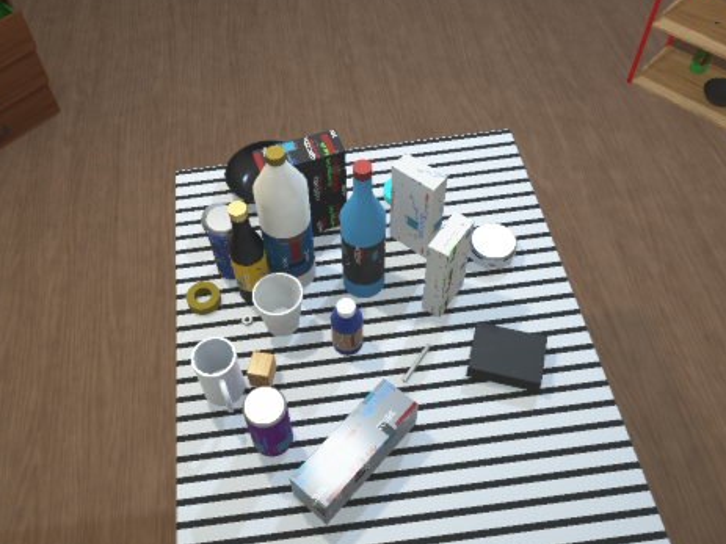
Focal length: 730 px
[request] Measure the bottle at x=284, y=218 to the box at x=355, y=450, straight line. Give it in m.
[reply] about 0.377 m
[request] Say the depth of the box at x=355, y=450. Give it in m.
[reply] about 1.081 m
[request] Estimate the camera's range to the can at x=268, y=420. Give it in m.
[reply] about 1.055 m
[request] distance between the can at x=268, y=420 and the point at x=312, y=314, in m?
[reply] about 0.290 m
[request] Could you tell me how far apart the point at x=499, y=235 and the point at x=643, y=530 really are, in m?
[reply] about 0.540 m
[request] Estimate the distance from the camera to the point at x=435, y=253. Give it in m.
[reply] about 1.166 m
